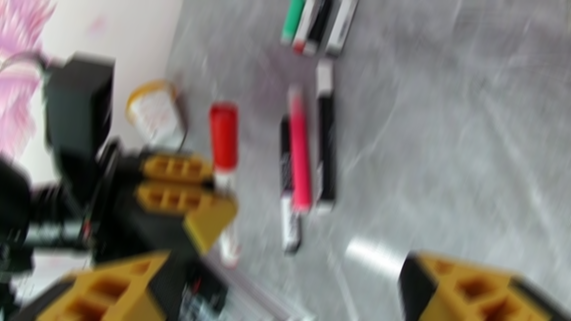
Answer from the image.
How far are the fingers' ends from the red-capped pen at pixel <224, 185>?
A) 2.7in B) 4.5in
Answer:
B
